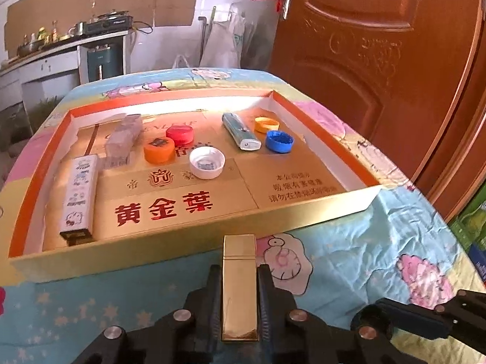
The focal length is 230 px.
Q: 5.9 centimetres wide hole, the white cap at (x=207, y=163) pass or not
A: yes
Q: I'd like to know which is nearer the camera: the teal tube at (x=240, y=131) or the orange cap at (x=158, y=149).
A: the orange cap
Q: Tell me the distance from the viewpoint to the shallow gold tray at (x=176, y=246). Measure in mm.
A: 133 millimetres
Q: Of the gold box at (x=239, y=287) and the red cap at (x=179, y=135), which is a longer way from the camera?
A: the red cap
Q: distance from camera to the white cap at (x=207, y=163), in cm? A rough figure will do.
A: 19 centimetres
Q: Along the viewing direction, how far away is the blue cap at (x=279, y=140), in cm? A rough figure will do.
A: 25 centimetres
